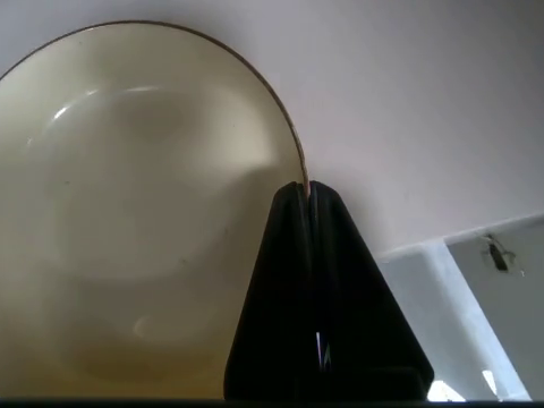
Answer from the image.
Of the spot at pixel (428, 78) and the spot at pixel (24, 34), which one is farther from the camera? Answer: spot at pixel (24, 34)
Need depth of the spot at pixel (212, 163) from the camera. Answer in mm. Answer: 165
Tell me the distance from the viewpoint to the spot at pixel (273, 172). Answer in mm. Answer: 155
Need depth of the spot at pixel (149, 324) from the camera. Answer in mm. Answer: 168
